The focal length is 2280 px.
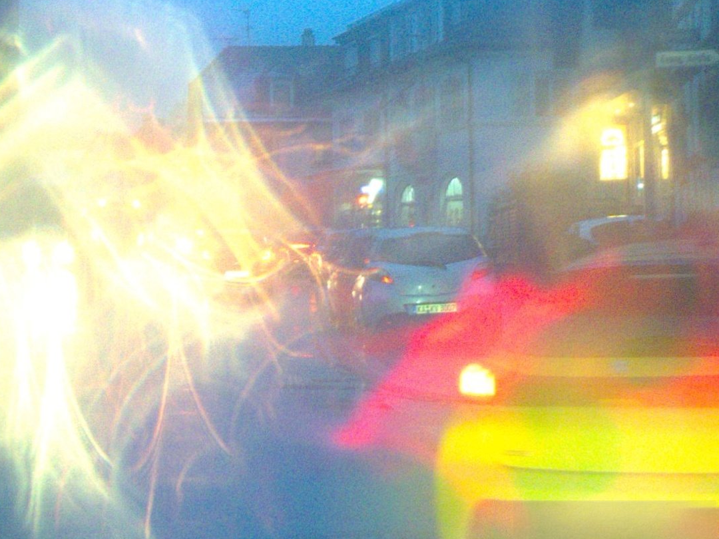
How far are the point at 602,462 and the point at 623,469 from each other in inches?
3.6

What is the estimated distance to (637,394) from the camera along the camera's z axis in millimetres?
7690

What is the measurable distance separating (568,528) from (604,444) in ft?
1.03

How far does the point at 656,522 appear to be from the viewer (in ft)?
24.7

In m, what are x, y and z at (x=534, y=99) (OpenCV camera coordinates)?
(5.80, -5.62, 76.02)

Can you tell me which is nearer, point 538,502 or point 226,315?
point 538,502

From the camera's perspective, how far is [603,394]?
305 inches

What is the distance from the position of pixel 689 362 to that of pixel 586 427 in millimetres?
408

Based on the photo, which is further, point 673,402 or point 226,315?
point 226,315

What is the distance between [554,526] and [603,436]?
1.17 ft

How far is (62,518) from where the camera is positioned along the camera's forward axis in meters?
11.8

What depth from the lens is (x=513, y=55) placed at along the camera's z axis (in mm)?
75937

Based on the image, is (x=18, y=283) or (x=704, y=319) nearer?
(x=704, y=319)

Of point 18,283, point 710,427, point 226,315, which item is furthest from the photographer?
point 226,315

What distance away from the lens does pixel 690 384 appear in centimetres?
760

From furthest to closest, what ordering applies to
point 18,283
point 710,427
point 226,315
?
point 226,315, point 18,283, point 710,427

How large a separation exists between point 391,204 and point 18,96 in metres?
38.0

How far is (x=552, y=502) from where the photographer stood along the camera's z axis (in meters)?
7.73

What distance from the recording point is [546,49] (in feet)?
249

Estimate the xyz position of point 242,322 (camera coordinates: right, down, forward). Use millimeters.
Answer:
(-2520, 1141, 49200)

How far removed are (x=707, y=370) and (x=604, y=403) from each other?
37 cm

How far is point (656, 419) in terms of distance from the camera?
24.9ft

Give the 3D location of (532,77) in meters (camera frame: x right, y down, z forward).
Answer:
(5.76, -6.34, 76.00)
